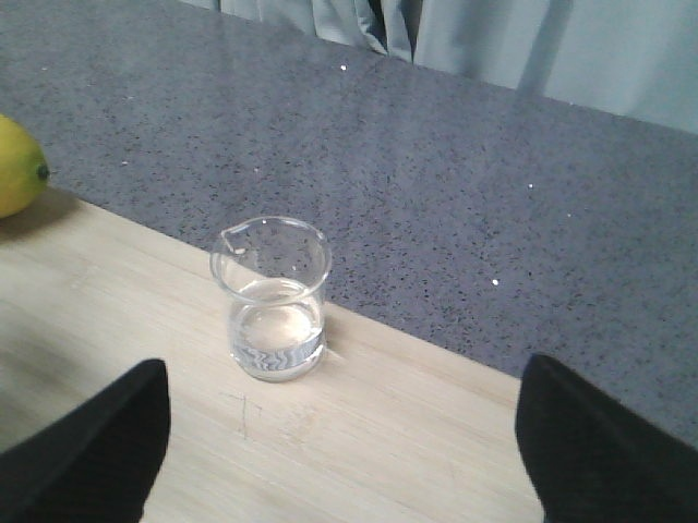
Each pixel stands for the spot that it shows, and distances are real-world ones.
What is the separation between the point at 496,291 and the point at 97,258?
22.6 cm

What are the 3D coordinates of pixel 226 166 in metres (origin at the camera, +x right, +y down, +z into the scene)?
(-0.093, -0.062, 0.391)

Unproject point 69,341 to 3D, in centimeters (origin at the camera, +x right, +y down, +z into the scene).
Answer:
(-13.3, 4.3, 25.2)

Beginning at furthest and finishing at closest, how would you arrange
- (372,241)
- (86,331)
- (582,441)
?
1. (372,241)
2. (86,331)
3. (582,441)

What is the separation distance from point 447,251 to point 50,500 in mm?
291

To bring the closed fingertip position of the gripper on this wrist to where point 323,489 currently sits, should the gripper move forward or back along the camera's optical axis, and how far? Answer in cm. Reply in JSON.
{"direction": "forward", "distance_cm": 9.3}

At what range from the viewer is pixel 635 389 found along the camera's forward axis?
0.274 meters

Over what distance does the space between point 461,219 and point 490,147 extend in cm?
9.9

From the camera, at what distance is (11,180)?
0.908 ft

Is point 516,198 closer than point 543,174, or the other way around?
point 516,198

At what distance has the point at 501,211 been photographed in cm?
37.4

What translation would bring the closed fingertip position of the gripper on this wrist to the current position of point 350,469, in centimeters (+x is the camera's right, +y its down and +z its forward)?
(-0.2, 5.7, 9.9)

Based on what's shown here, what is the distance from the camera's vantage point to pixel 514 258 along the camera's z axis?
340mm

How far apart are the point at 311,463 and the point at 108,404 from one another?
0.142m

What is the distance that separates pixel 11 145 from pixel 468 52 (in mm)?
397

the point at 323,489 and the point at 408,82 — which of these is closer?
the point at 323,489

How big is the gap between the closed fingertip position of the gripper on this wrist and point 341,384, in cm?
13.1

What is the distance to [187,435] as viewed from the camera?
22.3 centimetres

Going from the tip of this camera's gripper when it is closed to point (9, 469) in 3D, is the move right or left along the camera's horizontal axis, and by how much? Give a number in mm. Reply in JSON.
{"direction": "left", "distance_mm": 47}

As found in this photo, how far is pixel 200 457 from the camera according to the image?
0.711ft

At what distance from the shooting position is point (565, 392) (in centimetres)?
9.7

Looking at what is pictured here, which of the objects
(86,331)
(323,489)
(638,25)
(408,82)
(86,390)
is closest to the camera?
(323,489)

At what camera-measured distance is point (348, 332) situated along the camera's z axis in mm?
266

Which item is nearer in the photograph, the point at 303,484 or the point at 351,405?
the point at 303,484

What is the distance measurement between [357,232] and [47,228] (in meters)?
0.181

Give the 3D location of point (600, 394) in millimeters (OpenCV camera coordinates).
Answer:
(44, 26, 96)

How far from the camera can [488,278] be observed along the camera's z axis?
326 millimetres
